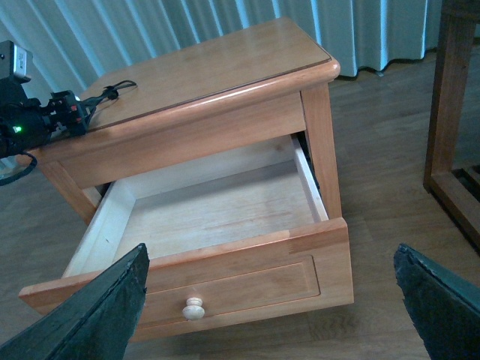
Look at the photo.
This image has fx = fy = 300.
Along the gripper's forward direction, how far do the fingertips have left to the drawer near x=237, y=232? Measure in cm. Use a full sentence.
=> The approach-axis offset between the TCP and the drawer near x=237, y=232 is 28.9 centimetres.
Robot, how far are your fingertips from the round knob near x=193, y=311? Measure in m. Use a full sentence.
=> The round knob near x=193, y=311 lies roughly 0.267 metres from the fingertips.
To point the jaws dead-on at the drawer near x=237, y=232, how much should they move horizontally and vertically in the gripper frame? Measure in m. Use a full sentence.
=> The sideways and vertical offset from the gripper's axis to the drawer near x=237, y=232 is 0.014 metres left and 0.228 metres down.
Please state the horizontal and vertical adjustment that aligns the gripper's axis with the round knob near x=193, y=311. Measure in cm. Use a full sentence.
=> In gripper coordinates, pointing the fingers straight at the round knob near x=193, y=311 calls for a shift of 6.1 centimetres left and 22.0 centimetres down.
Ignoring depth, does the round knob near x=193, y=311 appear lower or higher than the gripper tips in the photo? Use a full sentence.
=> The round knob near x=193, y=311 is lower in the photo.
